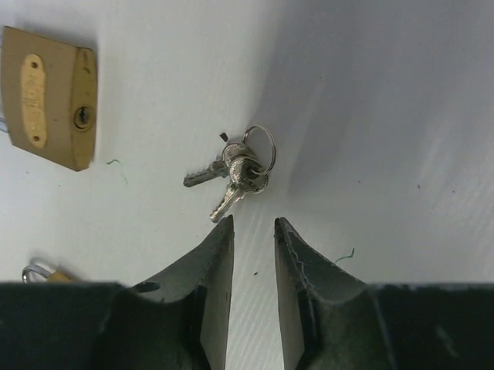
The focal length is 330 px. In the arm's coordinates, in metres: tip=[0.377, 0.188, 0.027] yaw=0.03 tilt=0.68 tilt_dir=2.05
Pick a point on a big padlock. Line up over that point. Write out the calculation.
Big padlock: pixel (47, 96)
Going straight down, the gripper lands at: (266, 209)
Gap right in the image ≈ -0.113 m
Gap up in the image ≈ 0.055 m
Image right, in the arm's axes = (cos(yaw), sin(yaw)) = (cos(0.03), sin(0.03)) = (1.000, 0.030)
Image up, in the arm's axes = (-sin(yaw), cos(yaw)) = (-0.030, 1.000)
Move = gap right * image right + gap up * image up = -0.113 * (1.000, 0.030) + 0.055 * (-0.030, 1.000) = (-0.115, 0.052) m
Goal = tip + move = (0.377, 0.188) + (-0.115, 0.052) = (0.262, 0.240) m
Distance to move = sqrt((-0.115)^2 + 0.052^2) = 0.126 m
Lined up already (within 0.02 m)? 0.126 >= 0.02, so no
